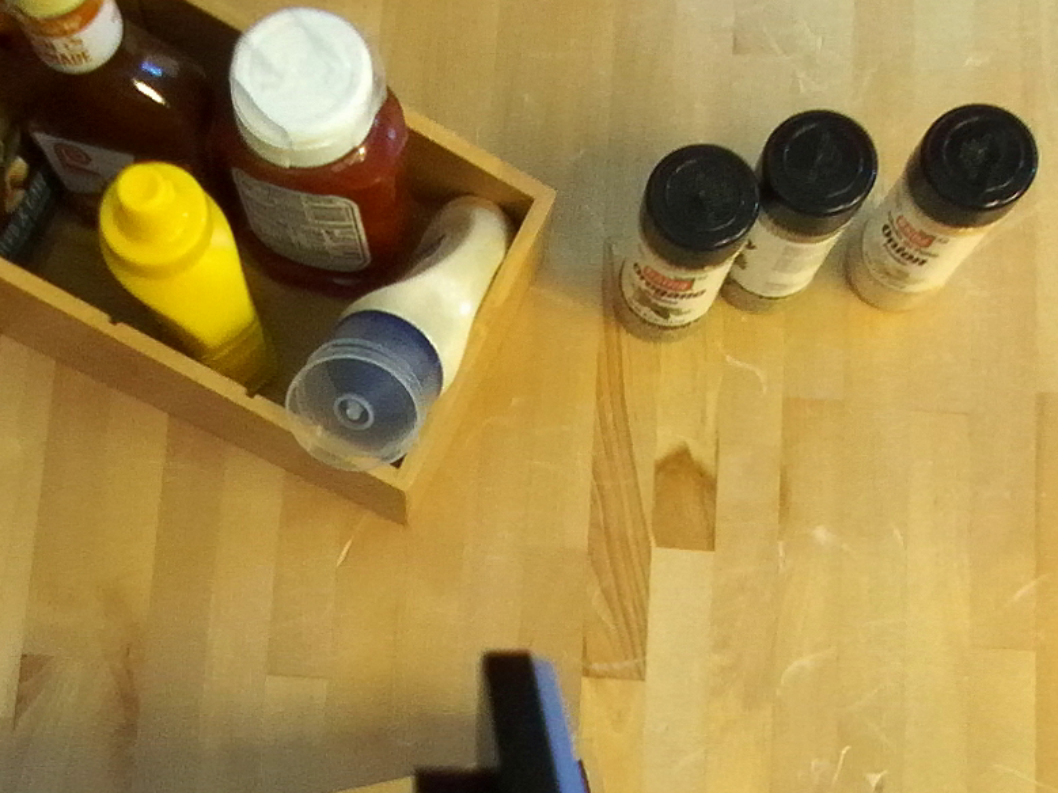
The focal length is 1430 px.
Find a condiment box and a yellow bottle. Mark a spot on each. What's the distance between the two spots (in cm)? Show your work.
Condiment box: pixel (55, 304), depth ≈ 57.2 cm
Yellow bottle: pixel (171, 253), depth ≈ 52.3 cm
Difference in the image plane ≈ 5.4 cm
Depth difference = 57.2 - 52.3 = 4.9 cm
Distance = √(difference in the image plane² + depth difference²) = √(5.4² + 4.9²) = 7.3 cm
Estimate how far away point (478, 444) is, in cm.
65.4
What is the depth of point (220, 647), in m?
0.645
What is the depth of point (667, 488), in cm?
64.5
